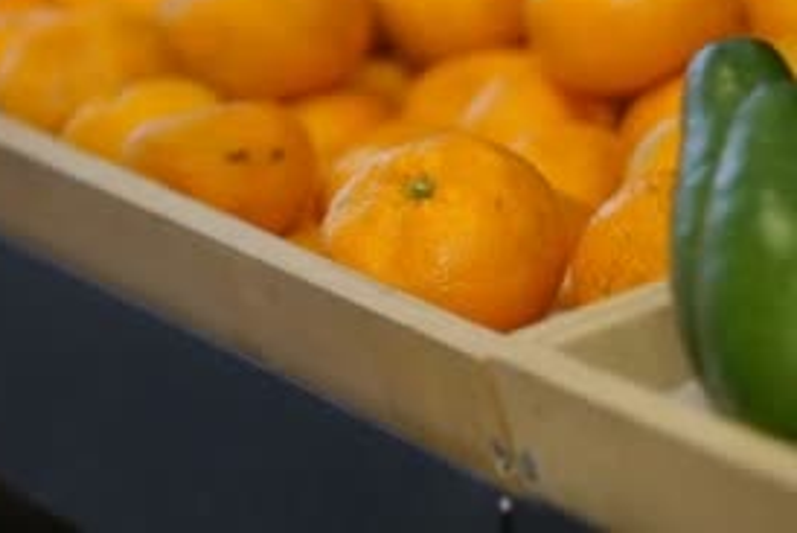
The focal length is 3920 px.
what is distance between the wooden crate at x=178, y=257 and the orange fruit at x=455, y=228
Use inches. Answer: 3.5 inches
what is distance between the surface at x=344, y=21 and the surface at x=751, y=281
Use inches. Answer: 14.9 inches
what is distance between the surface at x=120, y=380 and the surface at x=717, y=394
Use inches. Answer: 9.8 inches
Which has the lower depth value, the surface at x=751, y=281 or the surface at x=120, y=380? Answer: The surface at x=751, y=281
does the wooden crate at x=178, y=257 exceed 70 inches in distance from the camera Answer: No
